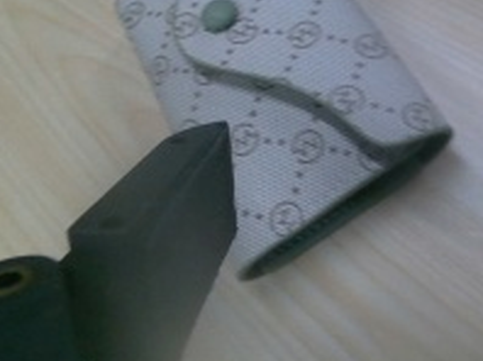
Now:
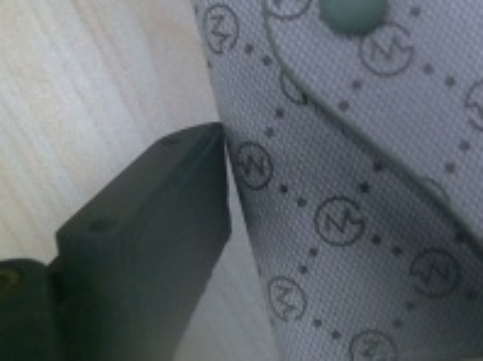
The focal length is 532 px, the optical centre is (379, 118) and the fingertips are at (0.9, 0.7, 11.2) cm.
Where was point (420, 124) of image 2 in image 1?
[267, 56]
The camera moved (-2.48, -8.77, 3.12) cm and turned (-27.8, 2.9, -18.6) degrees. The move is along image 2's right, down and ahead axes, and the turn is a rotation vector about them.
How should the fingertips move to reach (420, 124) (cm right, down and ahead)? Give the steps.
Match in image 1: (267, 56)
Lens distortion: small
Without the rotation = (267, 56) rotated by (27.8, -2.9, 18.6) degrees = (291, -295)
Shift in y = -295 − 124 = -419 px
Pixels from centre = -295 − 118 = -413 px
Depth = (focal length × move down − pixels from centre × move ahead) / shift = (532 × (-8.77) − (-413) × 3.12) / (-419) = (-4665.64 − (-1288.56)) / (-419) = -3377.08 / (-419) = 8.1 cm
Right of the camera = (x − centre x) × depth / focal length = (420 − 379) × 8.1 / 532 = 0.6 cm
Down from the camera = (y − centre y) × depth / focal length = (124 − 118) × 8.1 / 532 = 0.1 cm
From the fingertips = (right, down, depth) − fingertips = (0.6, 0.1, 8.1) − (0.9, 0.7, 11.2) = (-0.3, -0.6, -3.1) cm
Between the fingers? maybe
